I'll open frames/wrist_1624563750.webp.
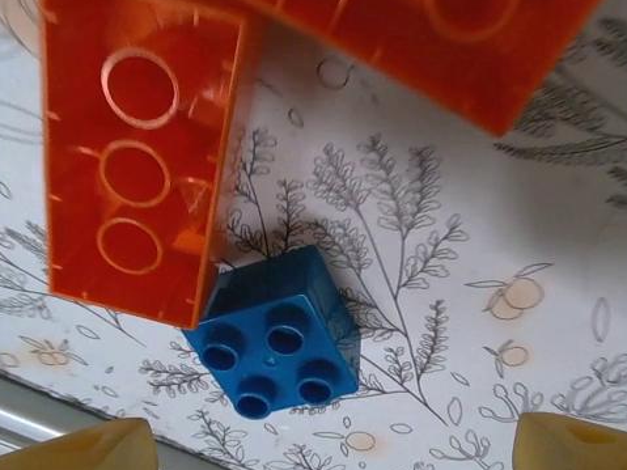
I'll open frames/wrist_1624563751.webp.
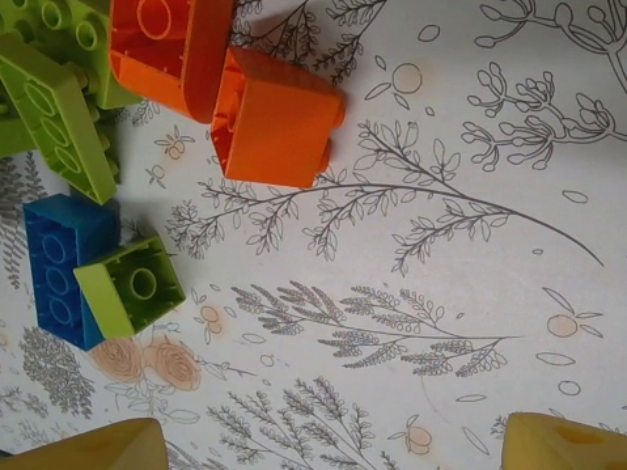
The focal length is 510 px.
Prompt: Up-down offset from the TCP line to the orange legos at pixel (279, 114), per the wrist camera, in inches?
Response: 1.7 up

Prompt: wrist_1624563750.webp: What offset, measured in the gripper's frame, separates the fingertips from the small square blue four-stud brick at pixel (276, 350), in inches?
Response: 0.5 to the left; 0.2 up; 0.8 forward

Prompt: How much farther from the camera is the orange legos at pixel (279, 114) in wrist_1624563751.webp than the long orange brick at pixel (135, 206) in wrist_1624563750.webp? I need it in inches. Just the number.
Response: 1.9

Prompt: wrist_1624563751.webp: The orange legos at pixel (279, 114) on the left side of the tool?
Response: yep

